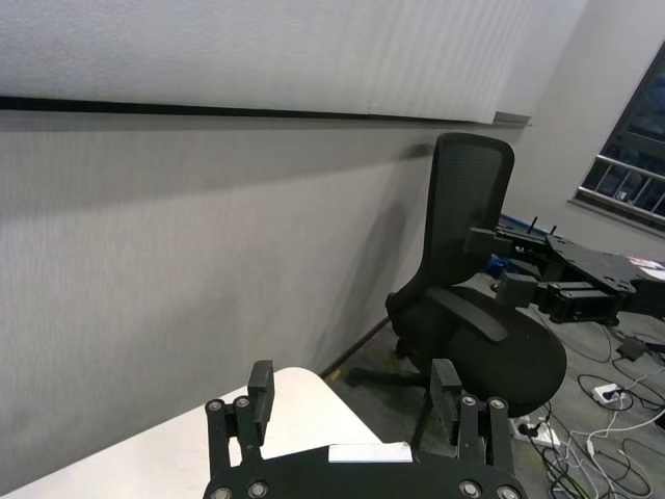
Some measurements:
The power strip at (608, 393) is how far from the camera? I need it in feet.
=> 5.9 feet.
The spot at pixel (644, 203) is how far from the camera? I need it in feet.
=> 7.7 feet.
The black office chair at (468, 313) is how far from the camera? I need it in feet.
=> 3.2 feet.
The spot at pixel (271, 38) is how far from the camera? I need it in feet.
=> 1.7 feet.
